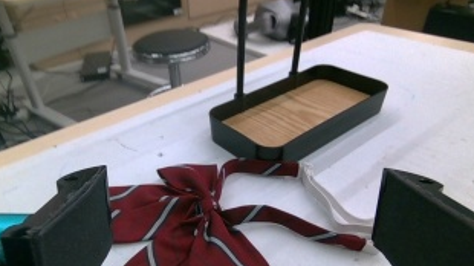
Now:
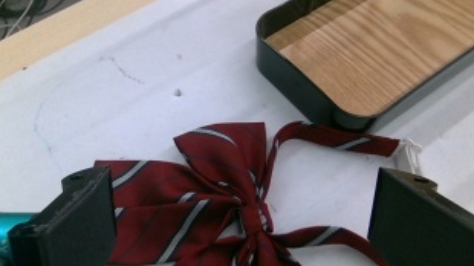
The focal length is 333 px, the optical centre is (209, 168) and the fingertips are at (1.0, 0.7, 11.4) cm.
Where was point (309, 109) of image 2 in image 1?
[244, 154]
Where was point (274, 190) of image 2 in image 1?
[224, 197]
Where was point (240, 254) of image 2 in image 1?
[199, 223]
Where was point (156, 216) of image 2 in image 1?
[143, 211]
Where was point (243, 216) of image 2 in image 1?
[201, 204]
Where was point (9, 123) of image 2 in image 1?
[43, 173]
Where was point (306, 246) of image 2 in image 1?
[245, 222]
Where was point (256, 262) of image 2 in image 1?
[210, 225]
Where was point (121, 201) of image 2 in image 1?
[117, 207]
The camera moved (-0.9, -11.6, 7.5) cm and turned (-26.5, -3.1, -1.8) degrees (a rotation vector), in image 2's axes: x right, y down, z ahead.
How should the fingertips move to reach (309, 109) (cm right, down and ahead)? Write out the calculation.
Same point in image 1: (244, 154)
Lens distortion: small
Without the rotation = (244, 154) rotated by (26.5, 3.1, 1.8) degrees = (272, -15)
Parallax in y = -15 - 109 = -124 px
Pixels from centre = -15 - 168 = -183 px
Depth = (focal length · move down - pixels from centre · move ahead) / parallax = (333 · (-11.6) - (-183) · 7.5) / (-124) = (-3862.8 - (-1372.5)) / (-124) = -2490.3 / (-124) = 20.1 cm
Right of the camera = (x - centre x) · depth / focal length = (309 - 209) · 20.1 / 333 = 6.0 cm
Down from the camera = (y - centre y) · depth / focal length = (109 - 168) · 20.1 / 333 = -3.6 cm
From the fingertips = (right, down, depth) - fingertips = (6.0, -3.6, 20.1) - (1.0, 0.7, 11.4) = (5.0, -4.3, 8.7) cm
Between the fingers? no
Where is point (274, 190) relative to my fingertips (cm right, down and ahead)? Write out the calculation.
Same point in image 1: (224, 197)
Lens distortion: small
Without the rotation = (224, 197) rotated by (26.5, 3.1, 1.8) degrees = (246, 37)
Parallax in y = 37 - 190 = -153 px
Pixels from centre = 37 - 168 = -131 px
Depth = (focal length · move down - pixels from centre · move ahead) / parallax = (333 · (-11.6) - (-131) · 7.5) / (-153) = (-3862.8 - (-982.5)) / (-153) = -2880.3 / (-153) = 18.8 cm
Right of the camera = (x - centre x) · depth / focal length = (274 - 209) · 18.8 / 333 = 3.7 cm
Down from the camera = (y - centre y) · depth / focal length = (190 - 168) · 18.8 / 333 = 1.2 cm
From the fingertips = (right, down, depth) - fingertips = (3.7, 1.2, 18.8) - (1.0, 0.7, 11.4) = (2.7, 0.5, 7.4) cm
Between the fingers? no
